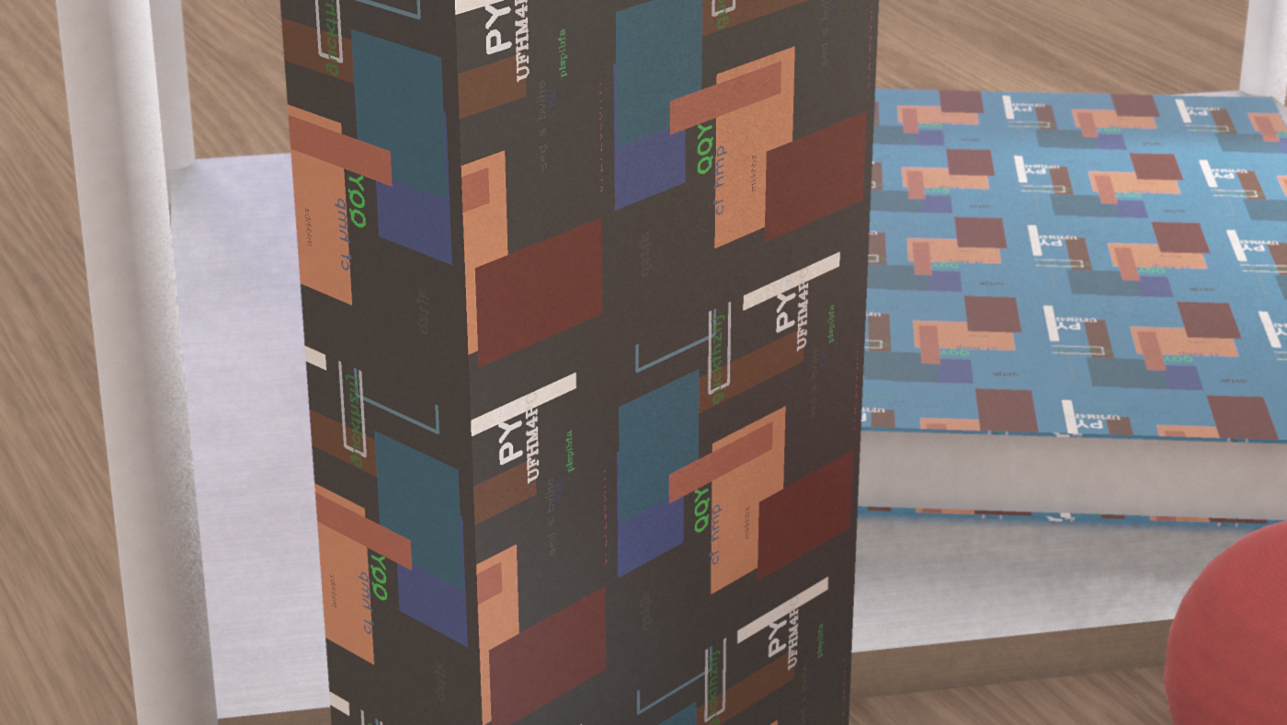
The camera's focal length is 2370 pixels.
I want to know how far the spot at pixel column 1273, row 191 is from the camera. (in mm)
642

Between the spot at pixel column 1273, row 191 and the spot at pixel column 192, row 708, how far is it? (in mm)
342

Which one is deeper in the image, the spot at pixel column 791, row 477 or the spot at pixel column 451, row 212?
spot at pixel column 791, row 477

Estimate the real-world distance between the spot at pixel column 122, row 523 and the spot at pixel column 731, row 146. (in mm)
142

does the spot at pixel column 122, row 523 sit closer to the lens than the spot at pixel column 731, row 146 does
Answer yes or no.
No.

What is the distance between the camera and the spot at pixel column 605, row 406? (in mm)
356

How far is the spot at pixel column 192, row 708 from me, looking through this camera? (in mm)
445

The spot at pixel column 791, row 477 is how far from the spot at pixel column 451, row 212? (in mm)
100

